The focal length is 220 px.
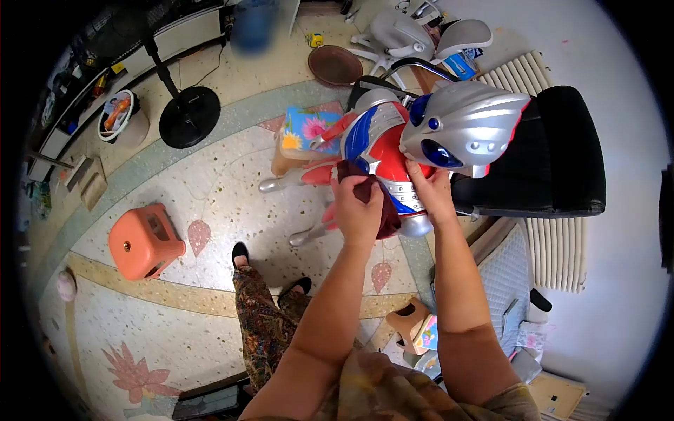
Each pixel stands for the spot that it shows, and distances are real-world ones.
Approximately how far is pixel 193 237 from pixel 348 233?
3.222 feet

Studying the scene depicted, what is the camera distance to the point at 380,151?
350 millimetres

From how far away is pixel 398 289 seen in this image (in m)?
1.34

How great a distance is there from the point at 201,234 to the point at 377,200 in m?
0.99

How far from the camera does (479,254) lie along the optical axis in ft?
3.87

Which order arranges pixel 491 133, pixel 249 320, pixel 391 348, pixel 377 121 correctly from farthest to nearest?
pixel 391 348, pixel 249 320, pixel 377 121, pixel 491 133

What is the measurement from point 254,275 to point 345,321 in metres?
0.72

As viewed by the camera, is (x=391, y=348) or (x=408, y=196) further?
(x=391, y=348)

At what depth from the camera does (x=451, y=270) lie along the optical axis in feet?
0.91

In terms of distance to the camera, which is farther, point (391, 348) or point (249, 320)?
point (391, 348)

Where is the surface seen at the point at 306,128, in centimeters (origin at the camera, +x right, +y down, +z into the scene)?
(-17.7, -38.2, 84.9)

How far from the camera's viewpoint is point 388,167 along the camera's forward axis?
34.8 cm

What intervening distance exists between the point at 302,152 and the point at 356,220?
636 mm

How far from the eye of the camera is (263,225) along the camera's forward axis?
1025 mm

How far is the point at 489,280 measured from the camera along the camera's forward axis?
1109 millimetres

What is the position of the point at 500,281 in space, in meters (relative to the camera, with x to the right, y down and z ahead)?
(1.017, 0.422, 1.135)

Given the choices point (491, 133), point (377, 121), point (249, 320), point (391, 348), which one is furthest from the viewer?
point (391, 348)

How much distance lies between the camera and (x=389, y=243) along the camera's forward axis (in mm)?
1262

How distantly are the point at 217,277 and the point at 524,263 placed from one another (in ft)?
6.87

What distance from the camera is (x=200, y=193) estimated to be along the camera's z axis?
908 mm

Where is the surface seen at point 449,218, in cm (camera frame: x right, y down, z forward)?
(15.2, -0.1, 30.1)

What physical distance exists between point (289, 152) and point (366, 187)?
620 millimetres
